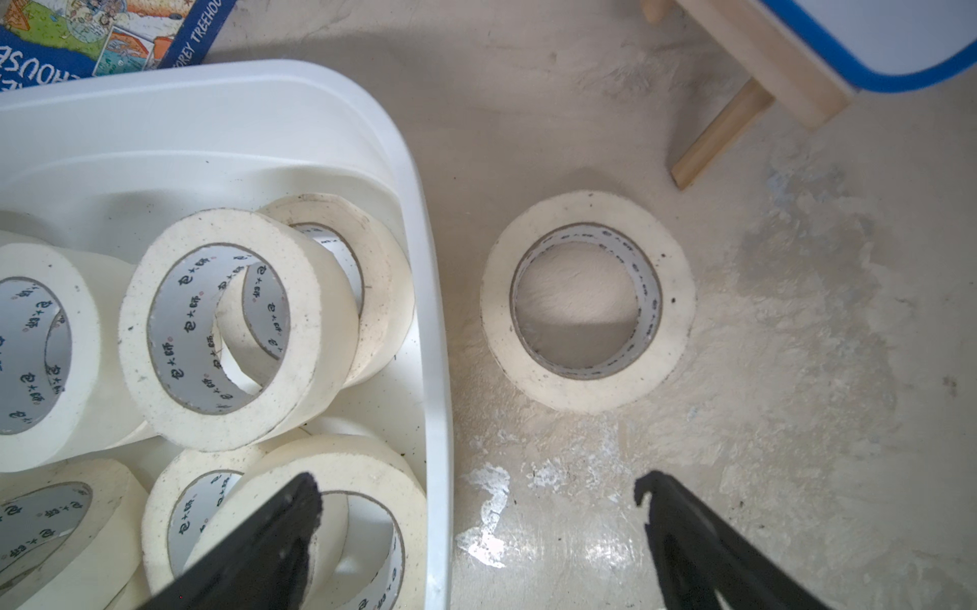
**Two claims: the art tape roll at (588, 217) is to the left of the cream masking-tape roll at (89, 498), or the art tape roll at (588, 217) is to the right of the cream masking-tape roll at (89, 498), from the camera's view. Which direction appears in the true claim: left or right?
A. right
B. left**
A

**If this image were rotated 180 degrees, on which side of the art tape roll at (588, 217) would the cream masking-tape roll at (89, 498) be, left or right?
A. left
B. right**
B

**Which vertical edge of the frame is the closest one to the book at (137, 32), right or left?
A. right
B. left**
B

